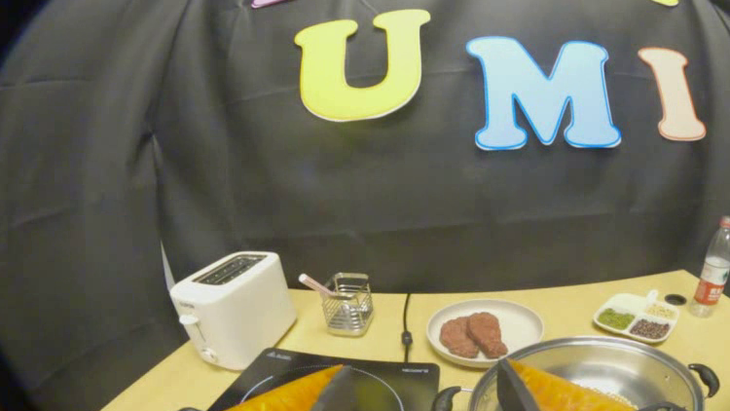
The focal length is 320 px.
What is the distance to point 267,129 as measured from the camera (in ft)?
2.571

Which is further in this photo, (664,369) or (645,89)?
(645,89)

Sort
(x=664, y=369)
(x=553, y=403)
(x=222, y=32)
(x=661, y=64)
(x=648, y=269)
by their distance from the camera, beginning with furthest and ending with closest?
(x=222, y=32), (x=648, y=269), (x=661, y=64), (x=664, y=369), (x=553, y=403)

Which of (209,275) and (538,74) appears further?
(538,74)

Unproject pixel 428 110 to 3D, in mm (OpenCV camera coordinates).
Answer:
(141, -253, 684)

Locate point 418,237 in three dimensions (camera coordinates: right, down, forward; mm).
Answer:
(131, 89, 761)

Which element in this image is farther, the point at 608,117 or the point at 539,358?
the point at 608,117

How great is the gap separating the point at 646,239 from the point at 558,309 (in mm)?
415

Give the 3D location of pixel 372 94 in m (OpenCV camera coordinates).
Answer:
(0.008, -0.301, 0.710)

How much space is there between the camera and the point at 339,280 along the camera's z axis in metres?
0.664

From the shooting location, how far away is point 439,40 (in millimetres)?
647

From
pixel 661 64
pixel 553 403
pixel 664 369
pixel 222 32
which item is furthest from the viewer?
pixel 222 32

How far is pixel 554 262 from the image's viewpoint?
690 mm

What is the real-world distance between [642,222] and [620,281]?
21.1cm

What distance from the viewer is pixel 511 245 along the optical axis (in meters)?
0.712

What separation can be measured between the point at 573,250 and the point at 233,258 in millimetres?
830

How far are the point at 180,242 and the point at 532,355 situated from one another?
101.0 cm

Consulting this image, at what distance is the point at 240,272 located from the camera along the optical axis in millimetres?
536

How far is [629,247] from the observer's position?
2.053 feet

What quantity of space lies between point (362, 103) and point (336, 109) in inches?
2.65

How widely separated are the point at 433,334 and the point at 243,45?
0.989 m

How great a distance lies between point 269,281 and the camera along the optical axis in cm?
57.6

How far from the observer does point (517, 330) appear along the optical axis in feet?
1.616
